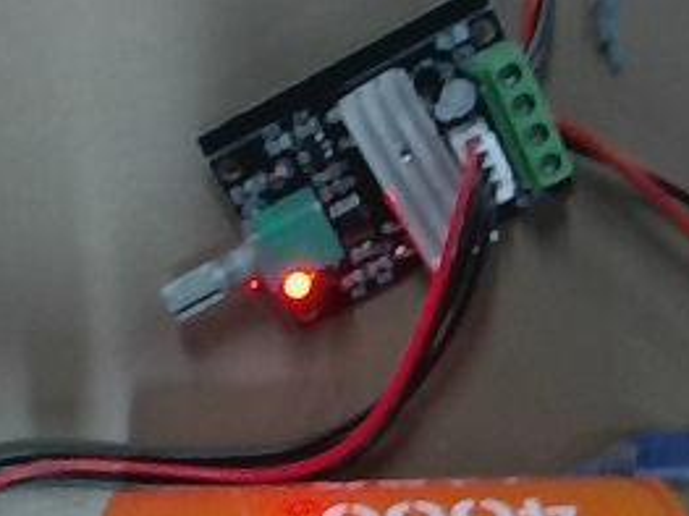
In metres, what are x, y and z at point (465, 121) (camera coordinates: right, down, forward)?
(0.018, -0.020, 0.182)

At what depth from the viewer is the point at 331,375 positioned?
0.650ft

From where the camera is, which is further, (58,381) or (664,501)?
(58,381)

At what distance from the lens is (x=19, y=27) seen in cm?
18.8

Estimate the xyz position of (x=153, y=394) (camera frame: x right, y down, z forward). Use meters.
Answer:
(-0.031, 0.022, 0.196)

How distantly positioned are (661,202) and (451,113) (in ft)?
0.135

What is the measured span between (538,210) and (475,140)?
0.075ft

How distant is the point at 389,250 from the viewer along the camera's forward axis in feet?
0.627

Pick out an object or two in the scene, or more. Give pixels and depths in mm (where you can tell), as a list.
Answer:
- controller board (386,176): 183 mm
- wires (459,276)

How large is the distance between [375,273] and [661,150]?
0.165 feet

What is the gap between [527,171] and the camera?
185 mm

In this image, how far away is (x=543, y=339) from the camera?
200mm

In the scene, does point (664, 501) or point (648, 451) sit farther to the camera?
point (648, 451)

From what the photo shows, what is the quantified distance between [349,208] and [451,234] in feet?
0.055

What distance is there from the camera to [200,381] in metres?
0.196

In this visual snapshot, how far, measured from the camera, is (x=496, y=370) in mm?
200

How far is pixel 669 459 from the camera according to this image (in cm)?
20.3
